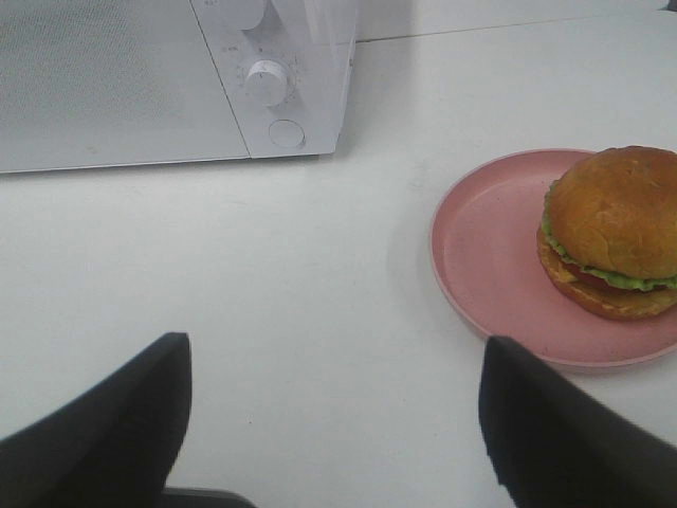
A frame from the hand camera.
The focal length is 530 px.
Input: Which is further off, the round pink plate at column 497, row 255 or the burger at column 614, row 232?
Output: the round pink plate
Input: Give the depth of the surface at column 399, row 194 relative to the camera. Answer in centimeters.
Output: 51 cm
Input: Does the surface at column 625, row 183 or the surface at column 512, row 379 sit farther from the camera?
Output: the surface at column 625, row 183
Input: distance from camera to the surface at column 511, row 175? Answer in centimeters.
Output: 47 cm
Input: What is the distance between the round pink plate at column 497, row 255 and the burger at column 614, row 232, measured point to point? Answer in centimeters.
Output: 10 cm
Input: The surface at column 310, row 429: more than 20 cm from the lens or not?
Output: yes
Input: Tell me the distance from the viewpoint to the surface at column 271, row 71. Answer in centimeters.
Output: 46 cm
